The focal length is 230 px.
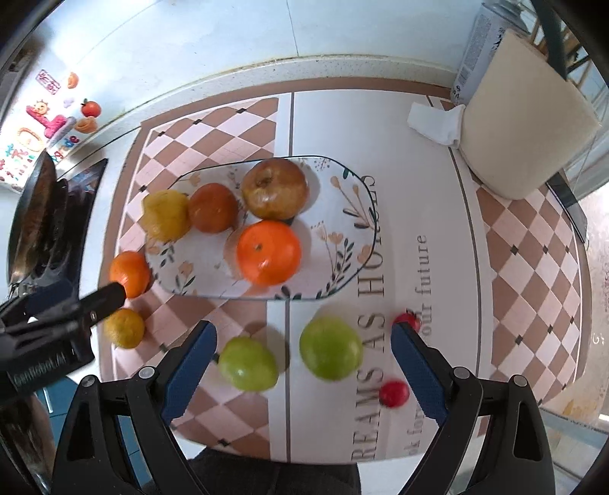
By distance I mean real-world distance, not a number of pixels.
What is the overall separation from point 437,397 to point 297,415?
21.1 cm

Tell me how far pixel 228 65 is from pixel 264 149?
0.193m

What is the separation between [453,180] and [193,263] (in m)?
0.348

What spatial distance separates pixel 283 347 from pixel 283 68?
411mm

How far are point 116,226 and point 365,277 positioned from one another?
1.312 ft

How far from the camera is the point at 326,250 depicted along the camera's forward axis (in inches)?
9.66

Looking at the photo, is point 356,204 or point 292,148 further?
point 292,148

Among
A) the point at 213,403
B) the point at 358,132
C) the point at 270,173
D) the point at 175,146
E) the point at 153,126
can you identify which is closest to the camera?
the point at 270,173

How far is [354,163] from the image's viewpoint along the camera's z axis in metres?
0.272

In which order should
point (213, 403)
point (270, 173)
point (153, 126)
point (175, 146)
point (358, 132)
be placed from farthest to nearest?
point (153, 126)
point (175, 146)
point (358, 132)
point (213, 403)
point (270, 173)

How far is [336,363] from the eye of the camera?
18.4 cm

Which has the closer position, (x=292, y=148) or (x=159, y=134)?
(x=292, y=148)

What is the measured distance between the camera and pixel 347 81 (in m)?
0.305

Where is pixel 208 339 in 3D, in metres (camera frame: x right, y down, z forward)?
(-0.046, 0.039, 0.102)

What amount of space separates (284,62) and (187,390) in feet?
1.387

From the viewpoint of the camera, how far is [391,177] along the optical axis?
0.861ft

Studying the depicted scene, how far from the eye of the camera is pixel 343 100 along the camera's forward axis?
0.298m

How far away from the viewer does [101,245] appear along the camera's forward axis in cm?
30.5

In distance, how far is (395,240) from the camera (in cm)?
24.7

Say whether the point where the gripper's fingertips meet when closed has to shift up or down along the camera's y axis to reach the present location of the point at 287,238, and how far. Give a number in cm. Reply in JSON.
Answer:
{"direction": "up", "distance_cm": 5.4}

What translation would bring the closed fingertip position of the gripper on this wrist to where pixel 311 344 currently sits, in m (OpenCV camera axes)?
(0.006, 0.038, 0.065)

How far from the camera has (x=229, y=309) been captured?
254mm

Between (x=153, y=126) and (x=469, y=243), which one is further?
(x=153, y=126)

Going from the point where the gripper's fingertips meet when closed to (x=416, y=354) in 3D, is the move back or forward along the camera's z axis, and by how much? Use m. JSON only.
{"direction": "back", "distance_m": 0.047}

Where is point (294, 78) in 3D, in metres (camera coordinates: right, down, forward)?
(-0.015, -0.307, 0.315)

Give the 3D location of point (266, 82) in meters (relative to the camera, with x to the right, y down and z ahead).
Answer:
(-0.064, -0.305, 0.319)

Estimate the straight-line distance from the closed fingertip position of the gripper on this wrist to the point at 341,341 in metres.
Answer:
0.074
